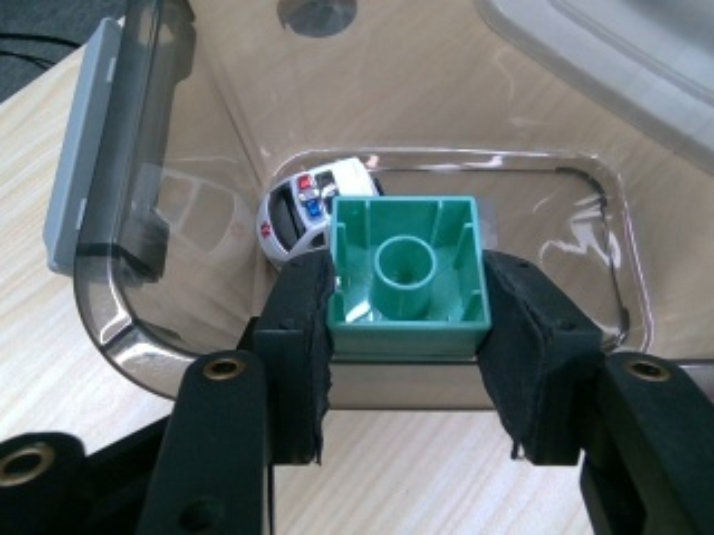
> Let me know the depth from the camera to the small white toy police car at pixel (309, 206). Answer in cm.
21.7 centimeters
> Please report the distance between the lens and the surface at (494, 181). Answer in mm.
268 millimeters
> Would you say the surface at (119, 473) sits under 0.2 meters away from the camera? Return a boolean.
True
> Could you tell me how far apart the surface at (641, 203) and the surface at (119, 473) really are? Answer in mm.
284 millimeters
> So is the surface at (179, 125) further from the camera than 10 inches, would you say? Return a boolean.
False
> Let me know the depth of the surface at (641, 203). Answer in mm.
265 millimeters
